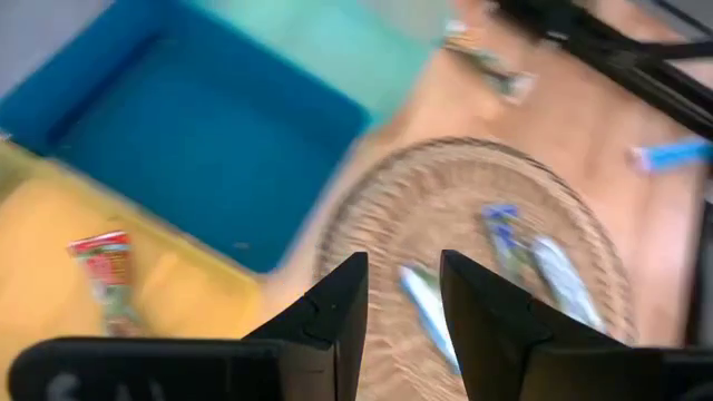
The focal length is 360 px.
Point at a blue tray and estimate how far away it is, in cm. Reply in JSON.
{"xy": [167, 106], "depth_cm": 37.7}
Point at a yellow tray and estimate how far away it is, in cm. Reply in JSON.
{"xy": [196, 296], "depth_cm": 33.0}
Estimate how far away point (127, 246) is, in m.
0.327
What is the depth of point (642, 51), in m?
0.498
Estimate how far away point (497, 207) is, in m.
0.408
